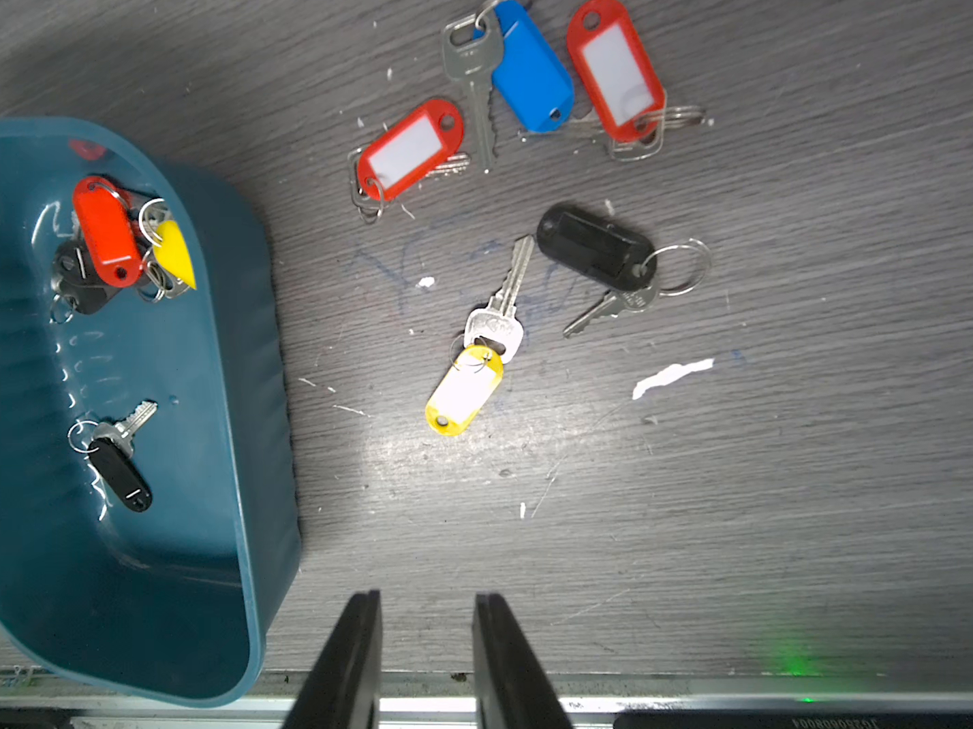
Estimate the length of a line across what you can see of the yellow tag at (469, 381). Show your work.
Real size ≈ 4.9 cm
Endpoints: (434, 430), (492, 350)
Size in the image = √((492 − 434)² + (430 − 350)²) = 99 px
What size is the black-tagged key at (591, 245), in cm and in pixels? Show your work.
Real size ≈ 4.9 cm
Endpoints: (540, 222), (654, 274)
Size in the image = √((654 − 540)² + (274 − 222)²) = 125 px
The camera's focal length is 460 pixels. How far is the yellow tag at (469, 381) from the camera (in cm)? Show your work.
Depth = focal length × real size / size in the image = 460 × 4.9 / 99 = 22.8 cm
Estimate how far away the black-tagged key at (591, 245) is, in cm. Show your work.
Depth = focal length × real size / size in the image = 460 × 4.9 / 125 = 18.0 cm
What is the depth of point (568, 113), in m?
0.174
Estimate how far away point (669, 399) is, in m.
0.199
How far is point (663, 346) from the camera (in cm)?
19.3
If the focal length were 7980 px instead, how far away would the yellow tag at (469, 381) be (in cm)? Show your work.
Depth = focal length × real size / size in the image = 7980 × 4.9 / 99 = 395.0 cm
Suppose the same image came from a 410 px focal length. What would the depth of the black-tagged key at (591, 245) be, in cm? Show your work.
Depth = focal length × real size / size in the image = 410 × 4.9 / 125 = 16.1 cm
